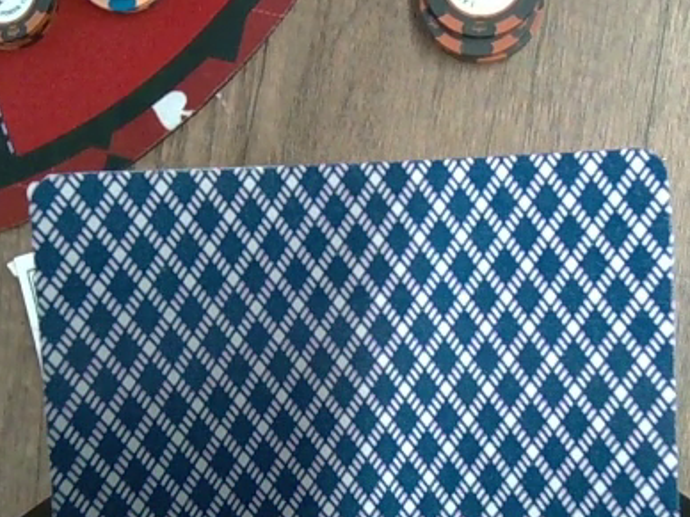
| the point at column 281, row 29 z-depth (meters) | 0.254 |
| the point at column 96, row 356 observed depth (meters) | 0.065 |
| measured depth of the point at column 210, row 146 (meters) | 0.259 |
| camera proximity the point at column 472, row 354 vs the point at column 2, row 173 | point at column 472, row 354 |
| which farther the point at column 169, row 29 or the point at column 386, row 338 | point at column 169, row 29 |
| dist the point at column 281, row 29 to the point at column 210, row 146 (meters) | 0.050 |
